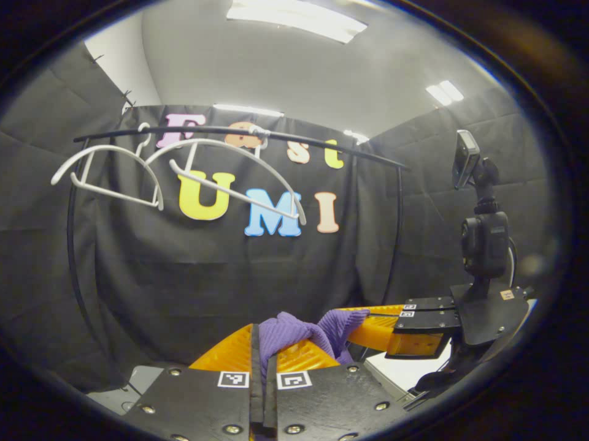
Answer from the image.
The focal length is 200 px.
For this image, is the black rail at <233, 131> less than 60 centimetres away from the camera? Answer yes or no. yes
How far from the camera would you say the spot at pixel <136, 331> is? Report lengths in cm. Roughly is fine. 65 centimetres
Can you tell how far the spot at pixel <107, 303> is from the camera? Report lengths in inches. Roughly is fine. 23 inches
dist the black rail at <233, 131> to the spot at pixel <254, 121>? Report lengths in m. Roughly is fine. 1.02 metres
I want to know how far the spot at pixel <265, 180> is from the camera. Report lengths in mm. 1198 millimetres
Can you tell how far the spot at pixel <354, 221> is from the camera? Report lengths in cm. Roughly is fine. 139 centimetres
